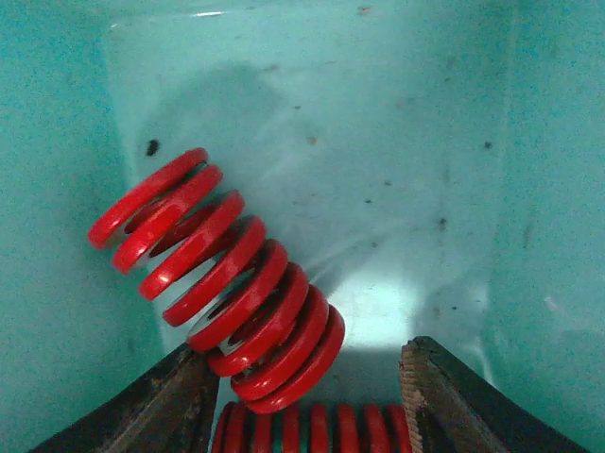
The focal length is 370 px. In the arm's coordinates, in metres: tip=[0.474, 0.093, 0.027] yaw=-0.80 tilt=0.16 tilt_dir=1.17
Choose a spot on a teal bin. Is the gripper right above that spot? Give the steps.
Teal bin: at (414, 143)
Where the gripper would land: (305, 354)
Offset right in the picture ≈ 0.026 m
Offset up in the picture ≈ 0.053 m
Picture right, in the arm's axes = (cos(yaw), sin(yaw)) = (cos(-0.80), sin(-0.80)) = (0.697, -0.717)
Picture up, in the arm's axes = (-sin(yaw), cos(yaw)) = (0.717, 0.697)
Move = offset right * picture right + offset up * picture up = 0.026 * (0.697, -0.717) + 0.053 * (0.717, 0.697) = (0.056, 0.018) m
Target = tip + move = (0.474, 0.093) + (0.056, 0.018) = (0.530, 0.111) m
Distance to move = sqrt(0.056^2 + 0.018^2) = 0.059 m
Lined up (within 0.02 m)? 0.059 >= 0.02, so no
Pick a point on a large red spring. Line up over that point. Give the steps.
Large red spring: at (263, 293)
Where the gripper would land: (305, 354)
Offset right in the picture ≈ -0.008 m
Offset up in the picture ≈ 0.026 m
Picture right, in the arm's axes = (cos(yaw), sin(yaw)) = (cos(-0.80), sin(-0.80)) = (0.697, -0.717)
Picture up, in the arm's axes = (-sin(yaw), cos(yaw)) = (0.717, 0.697)
Move = offset right * picture right + offset up * picture up = -0.008 * (0.697, -0.717) + 0.026 * (0.717, 0.697) = (0.013, 0.024) m
Target = tip + move = (0.474, 0.093) + (0.013, 0.024) = (0.487, 0.117) m
Distance to move = sqrt(0.013^2 + 0.024^2) = 0.027 m
Lined up already (within 0.02 m)? 0.027 >= 0.02, so no
